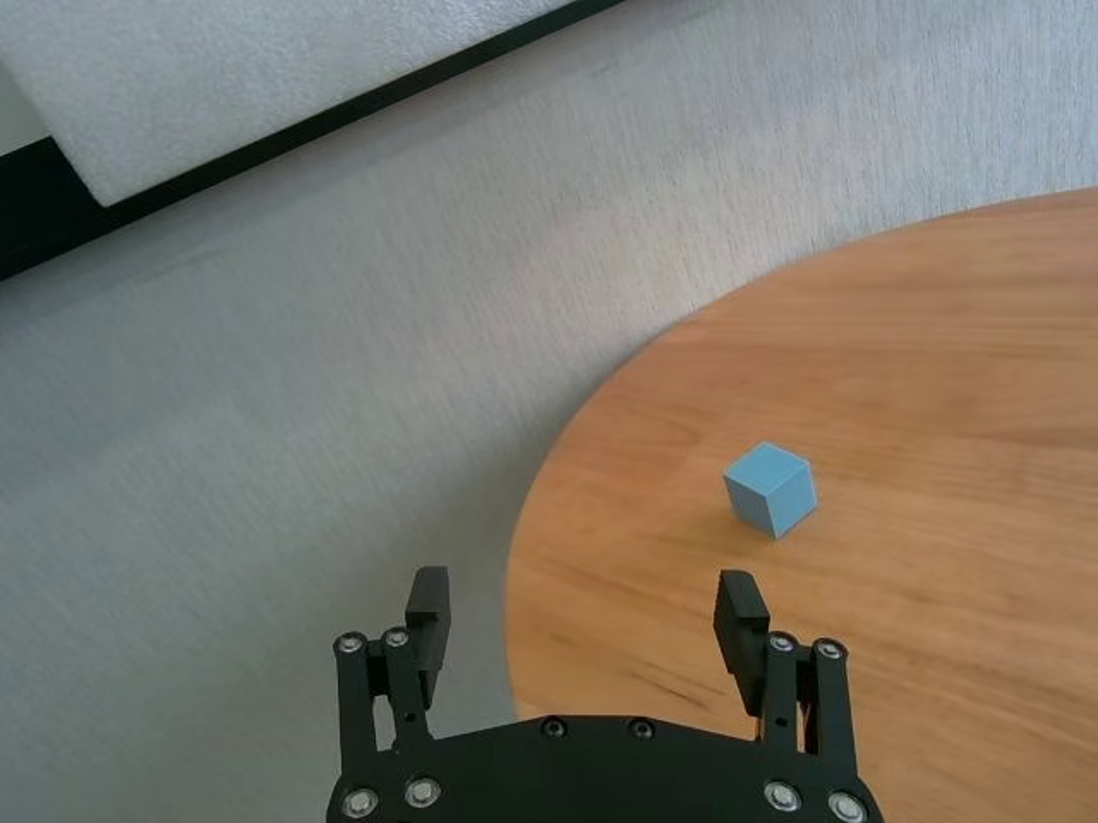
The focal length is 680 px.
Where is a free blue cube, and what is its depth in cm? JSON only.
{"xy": [772, 489], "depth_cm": 32.2}
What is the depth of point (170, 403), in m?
0.459
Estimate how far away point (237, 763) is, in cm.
58.9
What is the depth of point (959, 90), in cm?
57.7
